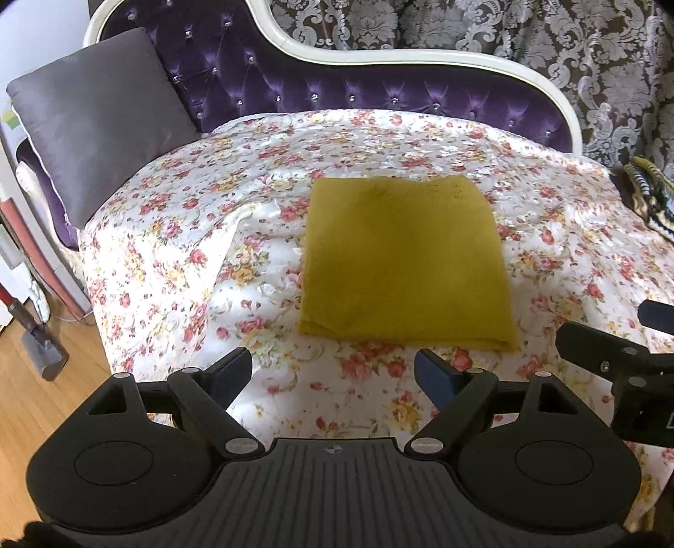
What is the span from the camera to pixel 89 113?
1.252 ft

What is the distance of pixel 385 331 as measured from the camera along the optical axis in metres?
0.26

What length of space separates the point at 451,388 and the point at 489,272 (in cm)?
20.9

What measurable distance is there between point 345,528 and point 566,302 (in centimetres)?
31.9

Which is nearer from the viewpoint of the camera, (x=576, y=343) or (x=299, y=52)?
(x=576, y=343)

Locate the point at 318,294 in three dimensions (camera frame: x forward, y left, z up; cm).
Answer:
(27.2, 1.3, -1.2)

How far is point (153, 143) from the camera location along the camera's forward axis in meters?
0.52

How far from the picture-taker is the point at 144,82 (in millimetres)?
470

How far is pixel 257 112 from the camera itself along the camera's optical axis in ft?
2.29

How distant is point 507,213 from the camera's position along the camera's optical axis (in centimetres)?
37.1

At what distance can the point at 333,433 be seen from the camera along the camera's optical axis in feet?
0.67

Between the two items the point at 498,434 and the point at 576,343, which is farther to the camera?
the point at 576,343

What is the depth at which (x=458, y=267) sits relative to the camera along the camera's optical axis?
28.4cm

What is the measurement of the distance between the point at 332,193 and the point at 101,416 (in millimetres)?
343

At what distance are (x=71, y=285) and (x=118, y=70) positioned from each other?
0.61 meters

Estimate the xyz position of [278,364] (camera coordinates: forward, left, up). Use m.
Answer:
(0.246, 0.044, -0.067)

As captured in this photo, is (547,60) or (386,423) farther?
(547,60)

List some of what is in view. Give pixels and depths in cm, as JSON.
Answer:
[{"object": "chaise", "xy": [379, 90], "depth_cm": 62.4}, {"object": "floral cover", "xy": [177, 253], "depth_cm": 38.0}, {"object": "mustard-yellow garment", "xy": [404, 261], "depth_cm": 29.7}, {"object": "grey cushion", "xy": [97, 122], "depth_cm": 39.8}]
